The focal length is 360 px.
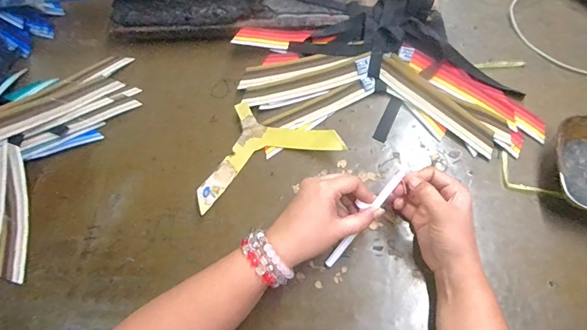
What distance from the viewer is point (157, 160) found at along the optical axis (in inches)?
19.94

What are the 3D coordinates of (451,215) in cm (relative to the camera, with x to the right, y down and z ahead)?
(15.3, 4.9, 33.7)

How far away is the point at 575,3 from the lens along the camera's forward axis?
54.7cm

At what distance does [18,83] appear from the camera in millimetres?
604

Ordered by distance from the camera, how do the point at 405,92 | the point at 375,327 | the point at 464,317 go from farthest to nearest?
the point at 405,92, the point at 375,327, the point at 464,317

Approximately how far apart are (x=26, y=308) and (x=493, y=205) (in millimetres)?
556

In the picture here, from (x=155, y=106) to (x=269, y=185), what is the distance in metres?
0.225

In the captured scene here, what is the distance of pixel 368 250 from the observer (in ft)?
1.333

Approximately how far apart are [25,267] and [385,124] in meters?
0.482

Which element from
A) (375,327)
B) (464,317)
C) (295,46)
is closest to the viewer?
(464,317)

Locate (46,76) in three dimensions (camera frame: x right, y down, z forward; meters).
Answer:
(-0.405, -0.146, 0.622)

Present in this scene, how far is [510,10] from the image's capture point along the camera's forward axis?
546 millimetres

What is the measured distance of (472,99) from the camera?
47.1 cm

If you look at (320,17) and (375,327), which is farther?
(320,17)

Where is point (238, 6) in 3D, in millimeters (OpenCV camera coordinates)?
(-83, -245, 561)

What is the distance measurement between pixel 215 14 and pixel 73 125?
26.5cm

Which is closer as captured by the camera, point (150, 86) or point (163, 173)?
point (163, 173)

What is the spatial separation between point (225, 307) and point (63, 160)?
34.4 centimetres

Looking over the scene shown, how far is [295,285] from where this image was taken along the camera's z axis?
400 mm

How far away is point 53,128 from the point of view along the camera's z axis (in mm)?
533

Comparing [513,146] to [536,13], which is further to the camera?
[536,13]

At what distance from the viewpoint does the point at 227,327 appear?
346 millimetres

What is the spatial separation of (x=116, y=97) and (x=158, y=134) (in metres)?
0.104
